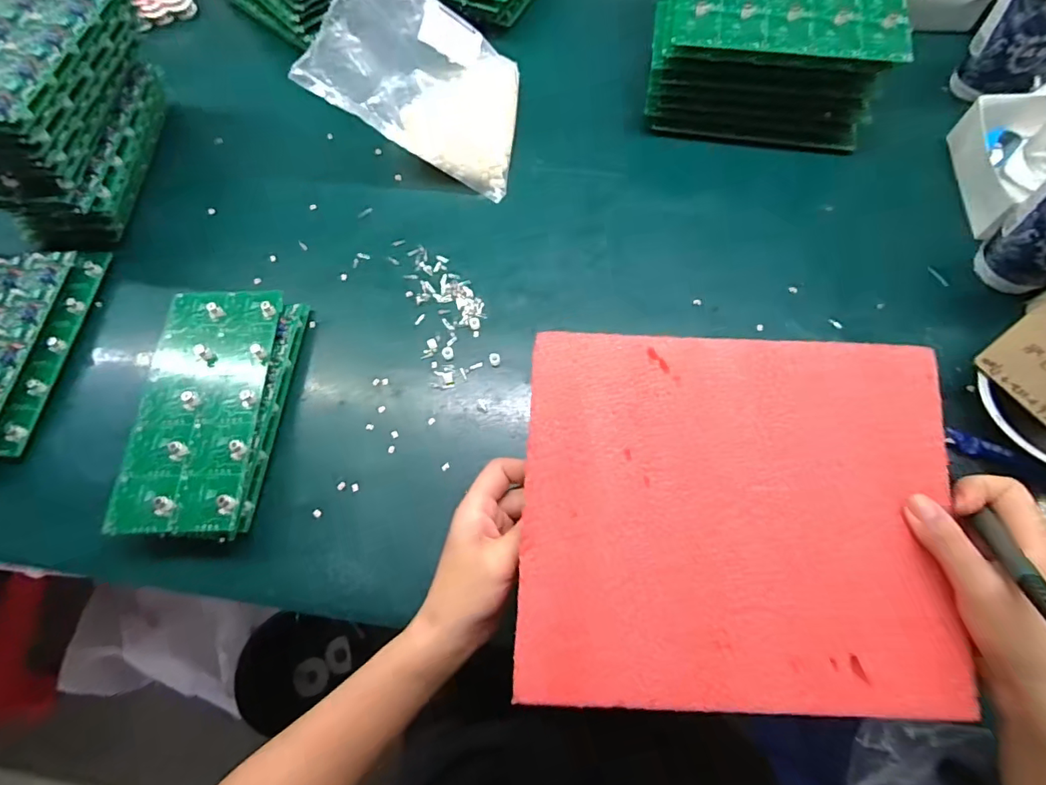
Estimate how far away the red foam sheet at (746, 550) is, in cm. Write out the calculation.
Edges: (515, 645), (970, 645)
Real span ~ 27.2 cm
Span in the image = 970 - 515 = 455 px
Focal length ~ 510 px
Depth = focal length * real span / span in the image = 510 * 27.2 / 455 = 30.5 cm
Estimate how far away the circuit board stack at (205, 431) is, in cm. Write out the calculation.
Edges: (245, 292), (173, 537)
Real span ~ 22.7 cm
Span in the image = sqrt((245 - 173)**2 + (537 - 292)**2) = 255 px
Depth = focal length * real span / span in the image = 510 * 22.7 / 255 = 45.4 cm
